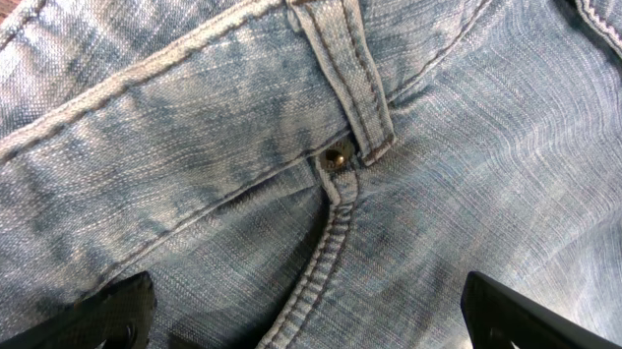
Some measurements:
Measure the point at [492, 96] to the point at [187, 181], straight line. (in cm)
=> 11.4
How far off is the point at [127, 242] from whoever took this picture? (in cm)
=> 8.8
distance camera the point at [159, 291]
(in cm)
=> 9.9
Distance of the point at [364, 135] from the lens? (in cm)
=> 10.5
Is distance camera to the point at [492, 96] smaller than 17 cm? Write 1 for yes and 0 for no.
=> 1
